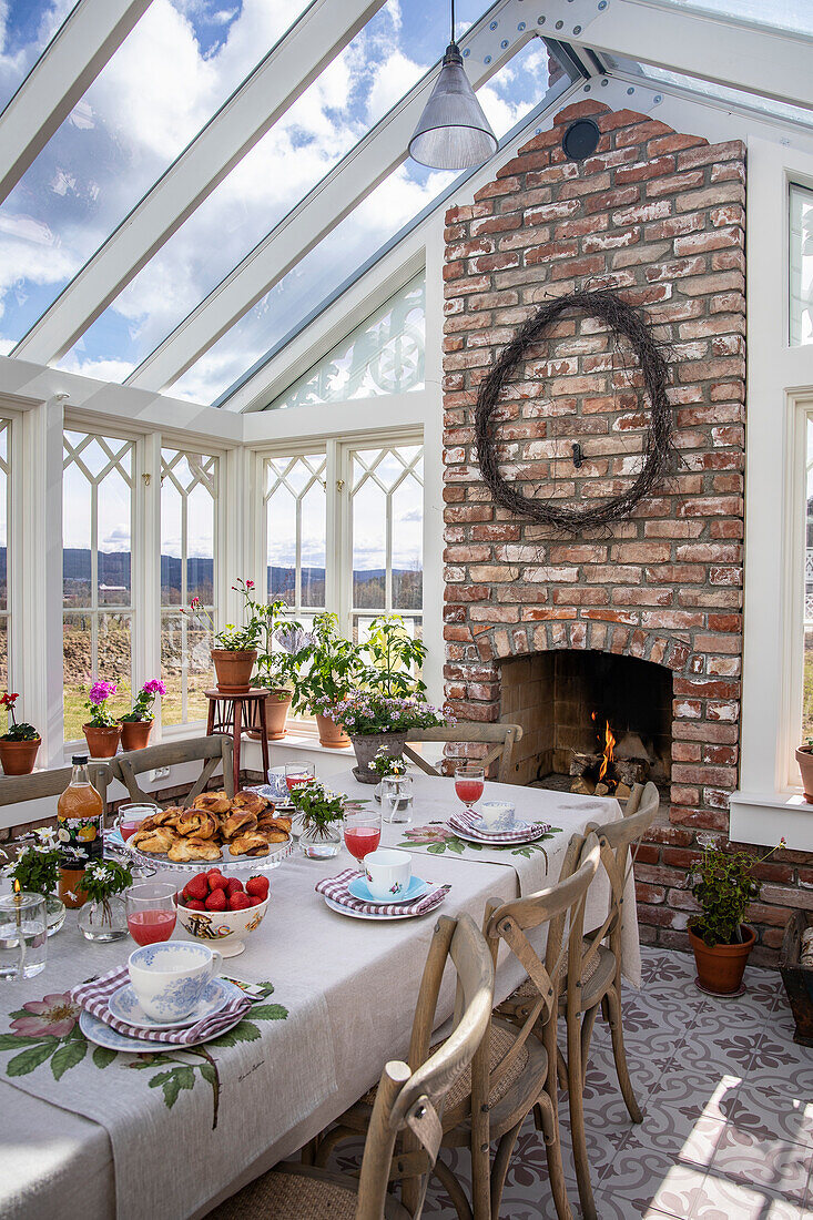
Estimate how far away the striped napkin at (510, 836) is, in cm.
215.2
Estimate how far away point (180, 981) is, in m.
1.151
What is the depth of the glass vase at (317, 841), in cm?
198.4
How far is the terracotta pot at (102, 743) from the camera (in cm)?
375.8
